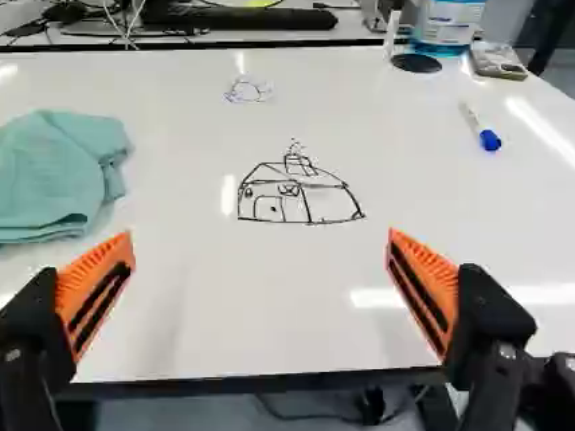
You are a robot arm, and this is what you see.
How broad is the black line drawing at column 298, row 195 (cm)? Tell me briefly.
I'd estimate 11.4 centimetres.
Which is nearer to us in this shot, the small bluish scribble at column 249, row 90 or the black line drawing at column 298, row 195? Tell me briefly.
The black line drawing is in front.
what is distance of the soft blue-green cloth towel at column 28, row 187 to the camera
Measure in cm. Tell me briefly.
Somewhere near 29.0 centimetres.
